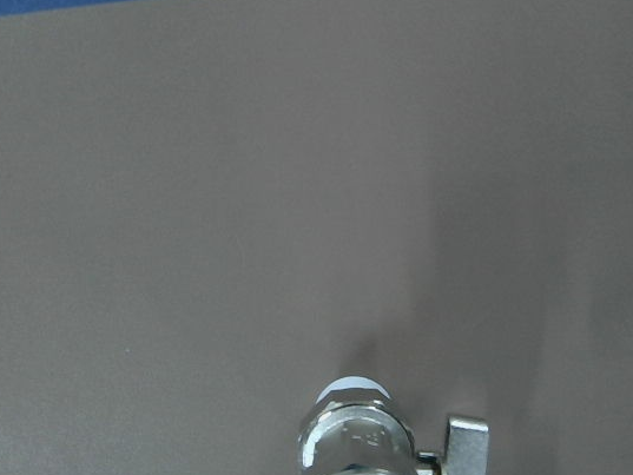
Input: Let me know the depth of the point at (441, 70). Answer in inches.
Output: approx. 8.2 inches
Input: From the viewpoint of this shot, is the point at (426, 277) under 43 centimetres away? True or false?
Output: true
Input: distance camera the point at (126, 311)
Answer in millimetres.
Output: approx. 223 millimetres
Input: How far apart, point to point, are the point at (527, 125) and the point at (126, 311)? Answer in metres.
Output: approx. 0.174 metres
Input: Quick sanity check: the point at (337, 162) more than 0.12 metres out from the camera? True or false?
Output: true
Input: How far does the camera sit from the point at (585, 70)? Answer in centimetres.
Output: approx. 20.6 centimetres
